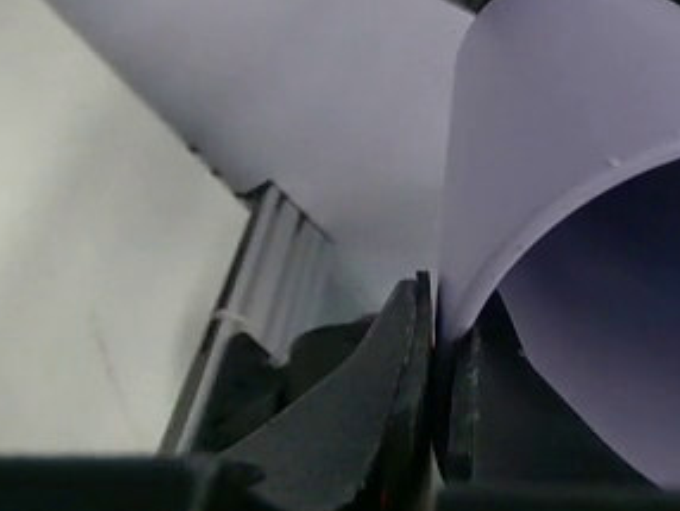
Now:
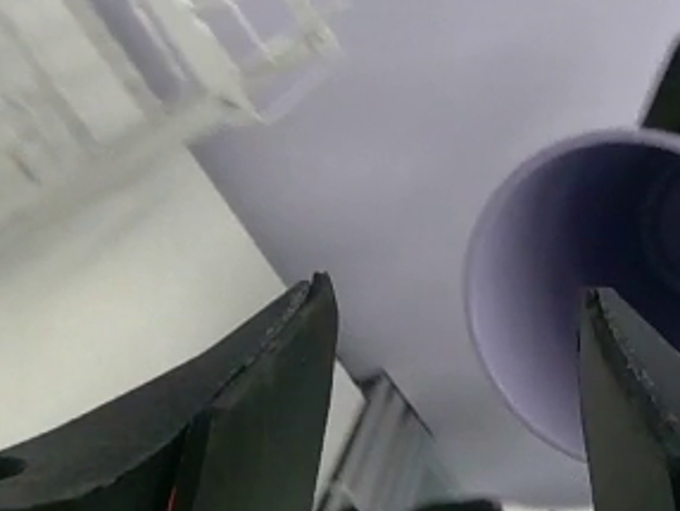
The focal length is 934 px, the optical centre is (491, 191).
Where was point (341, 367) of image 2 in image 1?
[219, 182]
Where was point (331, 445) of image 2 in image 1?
[212, 272]
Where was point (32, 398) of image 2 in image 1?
out of view
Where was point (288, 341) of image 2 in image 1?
on the gripper
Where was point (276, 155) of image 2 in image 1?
out of view
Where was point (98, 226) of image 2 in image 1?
out of view
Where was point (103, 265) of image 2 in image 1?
out of view
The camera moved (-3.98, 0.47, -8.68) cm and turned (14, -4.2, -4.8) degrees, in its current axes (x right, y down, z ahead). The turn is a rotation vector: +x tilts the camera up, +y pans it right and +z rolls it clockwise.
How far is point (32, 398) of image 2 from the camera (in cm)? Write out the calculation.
Match in image 1: out of view, so can't triangulate
Depth ≈ 56.2 cm
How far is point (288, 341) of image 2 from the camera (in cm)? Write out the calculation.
Match in image 1: it moves with the camera, so can't triangulate
Depth ≈ 11.5 cm
